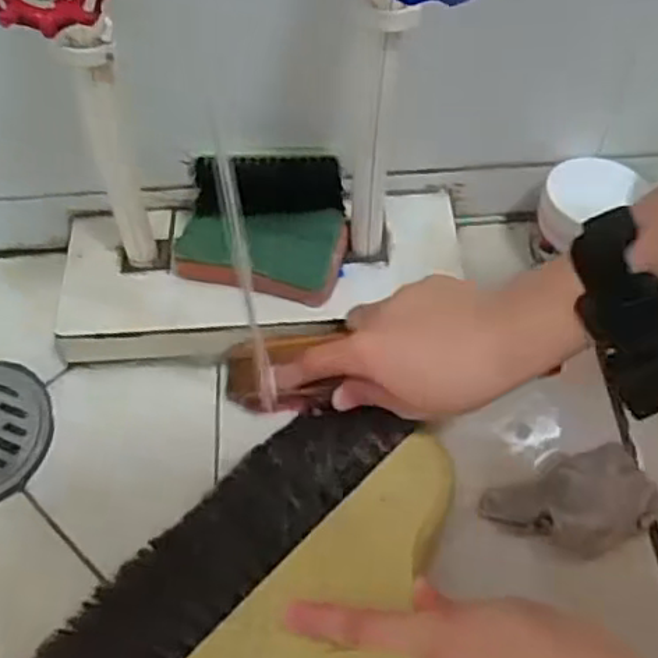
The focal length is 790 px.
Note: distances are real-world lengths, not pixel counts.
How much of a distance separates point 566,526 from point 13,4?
383 millimetres

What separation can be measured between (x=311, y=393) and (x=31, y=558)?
0.195m

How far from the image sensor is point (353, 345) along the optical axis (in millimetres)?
443

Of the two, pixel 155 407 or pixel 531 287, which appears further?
pixel 155 407

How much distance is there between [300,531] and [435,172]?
0.860ft

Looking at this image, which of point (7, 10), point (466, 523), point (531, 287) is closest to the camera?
point (7, 10)

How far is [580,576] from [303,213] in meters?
0.270

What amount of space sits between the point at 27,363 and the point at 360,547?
0.272 meters

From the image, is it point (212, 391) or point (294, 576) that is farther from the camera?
point (212, 391)

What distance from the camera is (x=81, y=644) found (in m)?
0.431

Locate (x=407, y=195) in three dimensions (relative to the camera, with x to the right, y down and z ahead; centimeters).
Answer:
(5.7, -9.6, 57.1)

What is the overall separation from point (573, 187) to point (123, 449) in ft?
1.144

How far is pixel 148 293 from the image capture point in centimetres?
52.4

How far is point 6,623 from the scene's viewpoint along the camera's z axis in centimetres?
45.9

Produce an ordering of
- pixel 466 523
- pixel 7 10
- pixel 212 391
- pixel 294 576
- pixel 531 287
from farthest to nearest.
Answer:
pixel 212 391 → pixel 466 523 → pixel 294 576 → pixel 531 287 → pixel 7 10

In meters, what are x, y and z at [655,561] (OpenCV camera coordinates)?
(0.182, 0.129, 0.470)

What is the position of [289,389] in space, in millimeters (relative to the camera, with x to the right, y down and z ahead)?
(-25, 37, 493)

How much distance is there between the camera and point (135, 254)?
0.533 meters

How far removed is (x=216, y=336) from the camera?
51.9cm

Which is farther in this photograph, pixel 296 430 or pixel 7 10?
pixel 296 430

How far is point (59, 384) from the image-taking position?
21.19 inches

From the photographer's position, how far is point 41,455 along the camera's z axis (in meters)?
0.520

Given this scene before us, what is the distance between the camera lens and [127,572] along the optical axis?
0.455 meters
